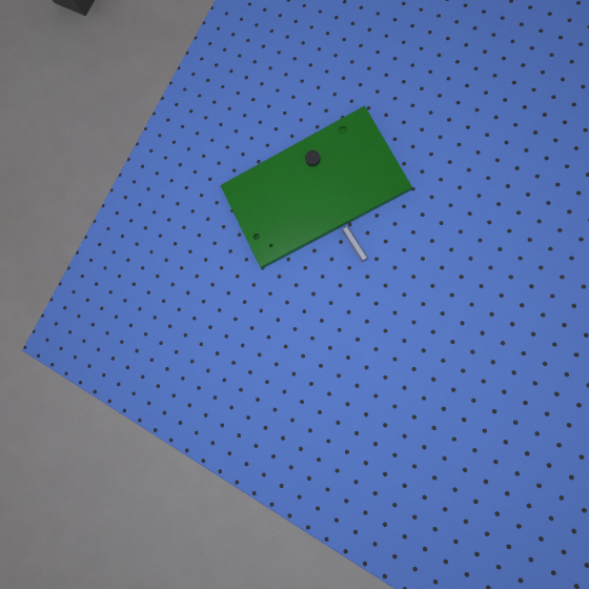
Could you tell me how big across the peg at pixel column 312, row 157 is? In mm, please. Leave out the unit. 17
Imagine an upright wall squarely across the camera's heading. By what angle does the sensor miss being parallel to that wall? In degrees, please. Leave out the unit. 78
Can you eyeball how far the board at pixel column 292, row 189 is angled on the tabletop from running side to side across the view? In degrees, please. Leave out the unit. 26
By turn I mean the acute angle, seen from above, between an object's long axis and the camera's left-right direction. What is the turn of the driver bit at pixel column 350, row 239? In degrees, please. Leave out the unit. 59
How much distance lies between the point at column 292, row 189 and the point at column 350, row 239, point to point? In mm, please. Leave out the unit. 87
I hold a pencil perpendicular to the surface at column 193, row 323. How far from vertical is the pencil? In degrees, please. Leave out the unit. 0
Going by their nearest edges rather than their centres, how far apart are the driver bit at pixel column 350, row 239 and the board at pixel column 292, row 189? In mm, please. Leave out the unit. 4
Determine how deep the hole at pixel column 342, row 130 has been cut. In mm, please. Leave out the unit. 4
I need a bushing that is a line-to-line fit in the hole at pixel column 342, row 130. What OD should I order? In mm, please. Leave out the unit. 10
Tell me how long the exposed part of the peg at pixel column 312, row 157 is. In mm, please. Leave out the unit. 7
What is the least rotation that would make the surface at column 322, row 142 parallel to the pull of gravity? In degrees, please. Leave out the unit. 90
